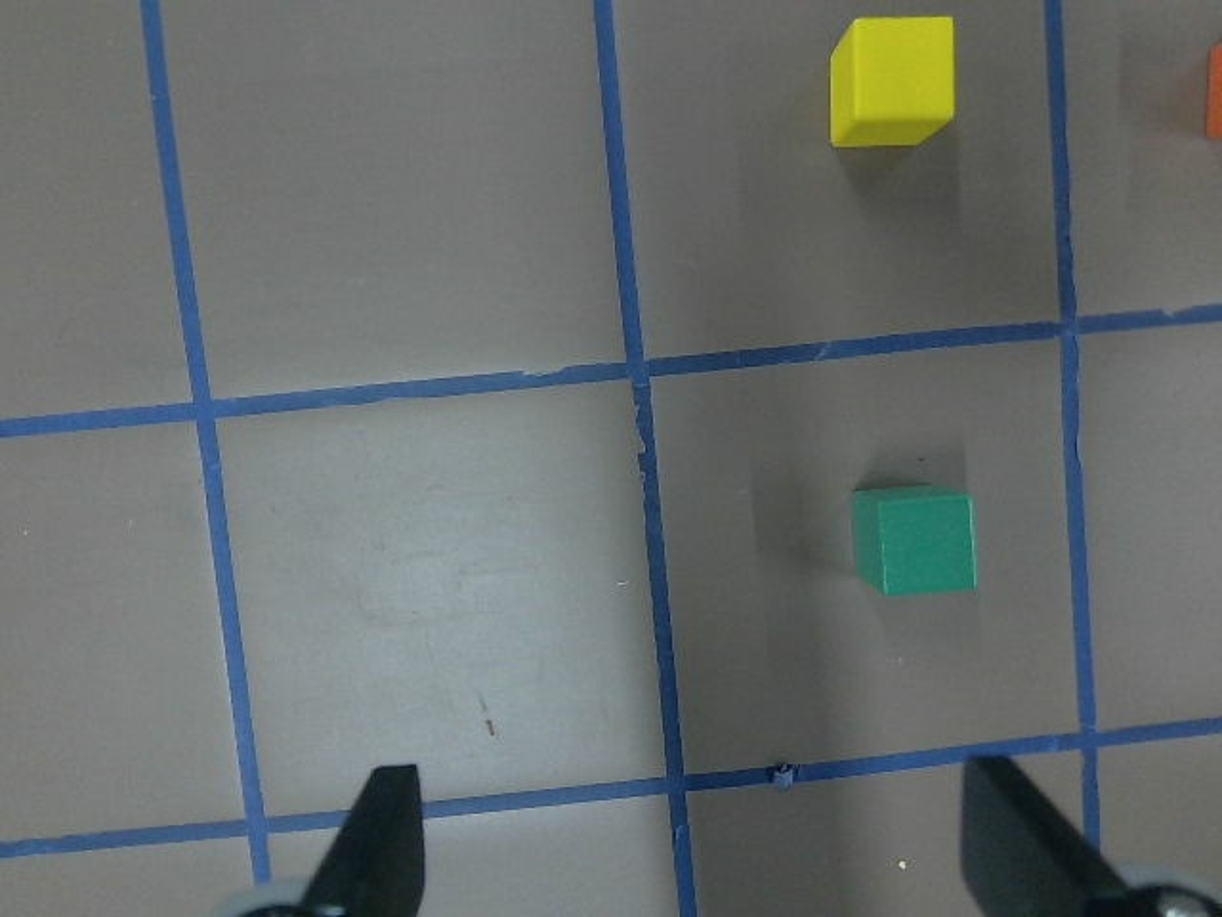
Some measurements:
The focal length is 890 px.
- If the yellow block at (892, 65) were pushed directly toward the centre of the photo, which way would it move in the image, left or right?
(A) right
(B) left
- B
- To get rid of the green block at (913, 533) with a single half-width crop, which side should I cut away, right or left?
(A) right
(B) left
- A
